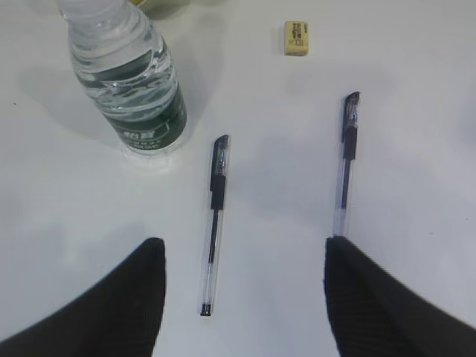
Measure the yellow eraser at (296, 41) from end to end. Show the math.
True span ≈ 3.5 cm
Edge pixels: (296, 21), (296, 56)
Span in the image = 56 - 21 = 35 px
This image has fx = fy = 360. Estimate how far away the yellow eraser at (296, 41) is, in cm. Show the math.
Distance from the camera = focal length * true span / span in the image = 360 * 3.5 / 35 = 36.0 cm
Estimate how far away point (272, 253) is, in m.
0.300
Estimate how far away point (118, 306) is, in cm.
8.0
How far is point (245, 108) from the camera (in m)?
0.343
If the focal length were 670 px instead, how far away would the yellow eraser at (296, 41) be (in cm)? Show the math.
Distance from the camera = focal length * true span / span in the image = 670 * 3.5 / 35 = 67.0 cm
